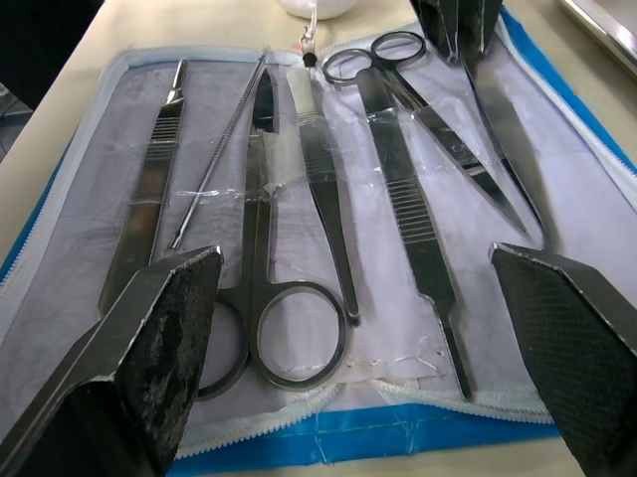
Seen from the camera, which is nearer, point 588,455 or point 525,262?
point 588,455

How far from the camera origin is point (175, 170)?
12.4 cm

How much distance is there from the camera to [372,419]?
7.7 centimetres

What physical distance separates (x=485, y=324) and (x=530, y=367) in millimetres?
13

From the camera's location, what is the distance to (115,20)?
21.6 cm

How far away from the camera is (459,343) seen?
0.275ft

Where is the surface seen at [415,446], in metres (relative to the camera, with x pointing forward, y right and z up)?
(0.074, 0.019, -0.041)

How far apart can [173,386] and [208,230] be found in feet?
0.17

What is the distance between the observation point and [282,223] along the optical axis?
0.11 meters

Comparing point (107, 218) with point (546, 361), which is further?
point (107, 218)

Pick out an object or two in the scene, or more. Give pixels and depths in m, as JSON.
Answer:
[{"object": "instruments", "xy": [329, 198], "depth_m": 0.112}]

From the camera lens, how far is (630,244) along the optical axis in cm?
9.1

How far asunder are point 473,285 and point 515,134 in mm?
57

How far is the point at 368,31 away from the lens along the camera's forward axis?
0.582ft

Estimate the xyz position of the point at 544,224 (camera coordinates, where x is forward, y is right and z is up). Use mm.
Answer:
(99, 58, 3)

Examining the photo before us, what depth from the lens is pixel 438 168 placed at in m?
0.12

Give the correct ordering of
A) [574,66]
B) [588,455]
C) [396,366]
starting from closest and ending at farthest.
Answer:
[588,455] → [396,366] → [574,66]

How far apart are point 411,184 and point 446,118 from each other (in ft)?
0.11
